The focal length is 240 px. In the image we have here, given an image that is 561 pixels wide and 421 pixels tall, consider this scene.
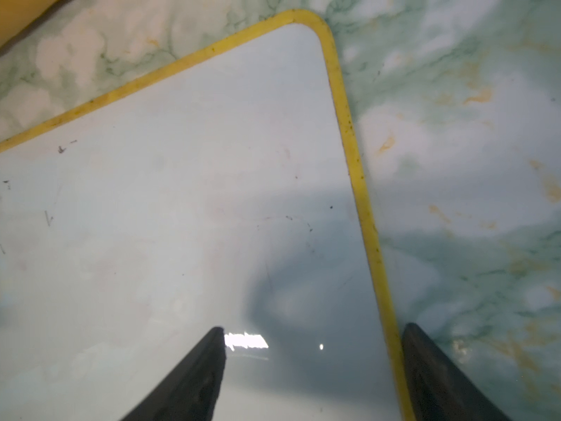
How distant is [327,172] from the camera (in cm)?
10.5

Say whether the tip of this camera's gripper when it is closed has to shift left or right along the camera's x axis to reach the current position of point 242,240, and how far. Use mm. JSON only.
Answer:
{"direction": "left", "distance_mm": 29}

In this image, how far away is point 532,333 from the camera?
0.263ft

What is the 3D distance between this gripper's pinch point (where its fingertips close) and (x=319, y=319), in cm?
1.4

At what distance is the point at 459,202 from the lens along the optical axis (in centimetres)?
8.8

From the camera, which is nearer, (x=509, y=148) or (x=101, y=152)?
(x=509, y=148)

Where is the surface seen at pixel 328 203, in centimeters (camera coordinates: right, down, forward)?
(2.2, -0.3, 10.5)

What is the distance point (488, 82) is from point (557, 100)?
25mm

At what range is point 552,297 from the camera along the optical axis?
0.256 feet

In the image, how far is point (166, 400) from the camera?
0.070 metres

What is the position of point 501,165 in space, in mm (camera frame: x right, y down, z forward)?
(87, -17, 83)

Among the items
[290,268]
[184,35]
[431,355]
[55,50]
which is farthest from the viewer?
[55,50]

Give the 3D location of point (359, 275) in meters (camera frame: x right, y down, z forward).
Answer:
(0.035, 0.027, 0.101)

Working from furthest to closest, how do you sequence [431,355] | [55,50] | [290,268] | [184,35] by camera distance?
1. [55,50]
2. [184,35]
3. [290,268]
4. [431,355]

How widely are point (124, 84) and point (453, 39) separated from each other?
6.65 inches

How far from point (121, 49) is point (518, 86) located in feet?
0.653

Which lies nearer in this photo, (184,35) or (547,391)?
(547,391)

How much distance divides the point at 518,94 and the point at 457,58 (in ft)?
0.087

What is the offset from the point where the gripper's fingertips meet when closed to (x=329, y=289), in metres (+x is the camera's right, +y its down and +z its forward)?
(0.012, -0.016, 0.010)

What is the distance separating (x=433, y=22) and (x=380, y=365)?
138 mm

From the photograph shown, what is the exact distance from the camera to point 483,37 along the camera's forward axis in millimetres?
85

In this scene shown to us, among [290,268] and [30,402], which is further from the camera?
[30,402]

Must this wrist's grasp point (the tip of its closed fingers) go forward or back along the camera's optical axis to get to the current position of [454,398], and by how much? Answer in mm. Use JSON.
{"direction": "back", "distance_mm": 39}

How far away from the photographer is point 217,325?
0.123 m

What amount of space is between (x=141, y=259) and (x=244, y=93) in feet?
0.329

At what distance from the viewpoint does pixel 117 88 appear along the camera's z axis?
146mm

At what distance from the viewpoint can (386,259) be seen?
0.097m
